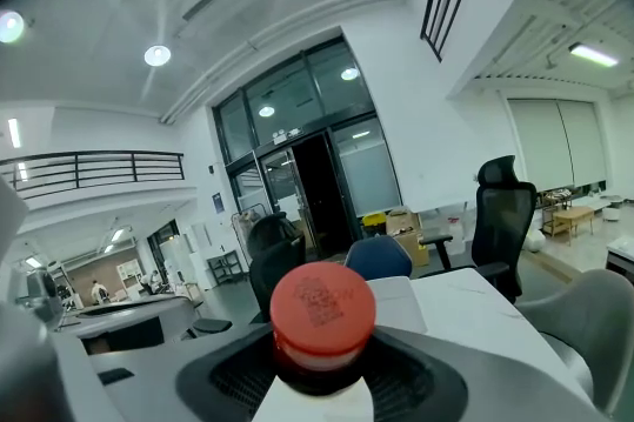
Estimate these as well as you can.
Width-wise, the red cap comes in at seven centimetres.
